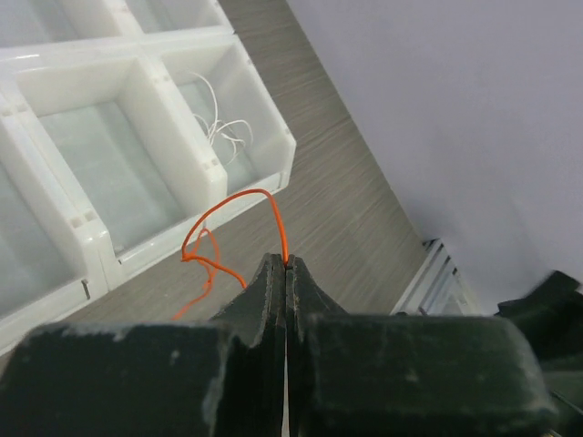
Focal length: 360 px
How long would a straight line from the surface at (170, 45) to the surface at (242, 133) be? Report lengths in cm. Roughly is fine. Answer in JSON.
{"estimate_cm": 13}
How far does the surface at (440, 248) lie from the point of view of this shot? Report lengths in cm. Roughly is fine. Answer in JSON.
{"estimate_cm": 70}
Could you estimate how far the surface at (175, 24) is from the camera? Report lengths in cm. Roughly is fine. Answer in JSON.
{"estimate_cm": 44}
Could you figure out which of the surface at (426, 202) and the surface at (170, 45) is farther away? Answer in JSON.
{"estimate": "surface at (426, 202)"}
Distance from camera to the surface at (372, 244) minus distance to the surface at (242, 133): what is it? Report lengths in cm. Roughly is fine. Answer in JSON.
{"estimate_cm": 13}
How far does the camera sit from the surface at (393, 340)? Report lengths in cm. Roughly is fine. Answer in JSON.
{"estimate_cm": 3}
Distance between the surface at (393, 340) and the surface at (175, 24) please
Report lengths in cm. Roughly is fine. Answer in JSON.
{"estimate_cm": 50}
